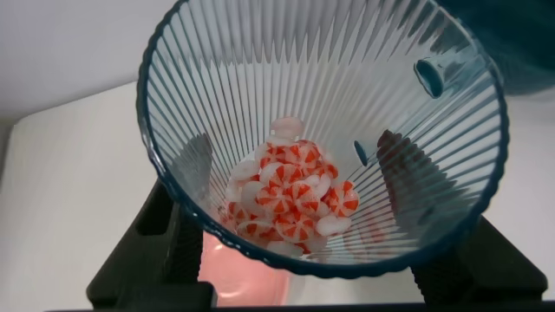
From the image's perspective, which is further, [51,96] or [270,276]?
[51,96]

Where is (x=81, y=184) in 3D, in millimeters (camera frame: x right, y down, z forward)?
(-273, 42, 398)

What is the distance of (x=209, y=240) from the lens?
1.040 feet

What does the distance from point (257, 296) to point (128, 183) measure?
0.237 m

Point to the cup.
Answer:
(321, 87)

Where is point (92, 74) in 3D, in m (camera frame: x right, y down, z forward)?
(-0.281, -0.127, 0.434)

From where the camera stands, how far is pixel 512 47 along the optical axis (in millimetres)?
350

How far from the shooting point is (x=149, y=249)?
2.81 inches

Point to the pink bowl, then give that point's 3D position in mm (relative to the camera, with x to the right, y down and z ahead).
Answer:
[238,269], at (-35, 121, 297)

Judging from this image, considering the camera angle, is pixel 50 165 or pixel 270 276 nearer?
pixel 270 276

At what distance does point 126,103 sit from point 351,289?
0.421m

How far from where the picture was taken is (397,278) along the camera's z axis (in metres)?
0.289

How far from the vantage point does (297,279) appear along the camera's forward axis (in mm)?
304

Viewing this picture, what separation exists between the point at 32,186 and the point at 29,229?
0.215 feet

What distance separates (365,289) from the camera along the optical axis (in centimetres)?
29.0

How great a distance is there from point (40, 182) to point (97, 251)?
15.8cm

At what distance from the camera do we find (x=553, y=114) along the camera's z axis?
34.0cm

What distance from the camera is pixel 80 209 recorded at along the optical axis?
381 mm

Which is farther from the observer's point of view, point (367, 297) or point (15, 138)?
point (15, 138)
